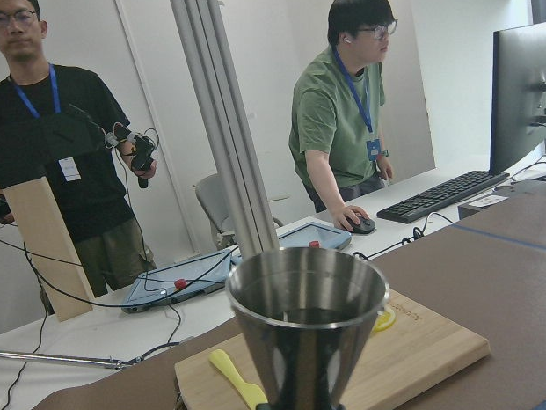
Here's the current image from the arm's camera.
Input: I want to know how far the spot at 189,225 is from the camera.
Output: 2.57 m or so.
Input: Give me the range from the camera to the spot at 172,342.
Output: Around 0.86 m.
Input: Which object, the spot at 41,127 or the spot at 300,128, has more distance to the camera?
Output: I'd go with the spot at 300,128.
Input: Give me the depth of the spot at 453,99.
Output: Somewhere near 2.33 m.
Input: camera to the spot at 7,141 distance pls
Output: Roughly 1.04 m.
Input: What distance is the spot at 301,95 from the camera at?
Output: The spot at 301,95 sits about 1.47 m away.
